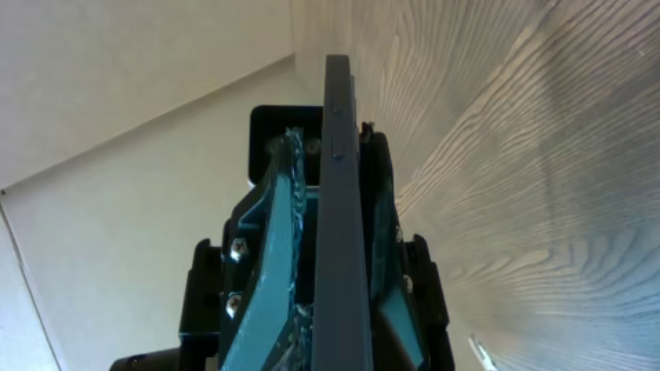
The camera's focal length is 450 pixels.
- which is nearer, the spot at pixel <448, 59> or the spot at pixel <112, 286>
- the spot at pixel <448, 59>
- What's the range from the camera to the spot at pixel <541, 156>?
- approximately 0.378 m
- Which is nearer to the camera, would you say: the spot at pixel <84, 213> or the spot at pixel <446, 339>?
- the spot at pixel <446, 339>
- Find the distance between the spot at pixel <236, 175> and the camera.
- approximately 1.020 m
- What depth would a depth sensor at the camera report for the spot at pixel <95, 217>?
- approximately 0.983 m
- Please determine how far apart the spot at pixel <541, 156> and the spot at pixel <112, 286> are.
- approximately 0.922 m
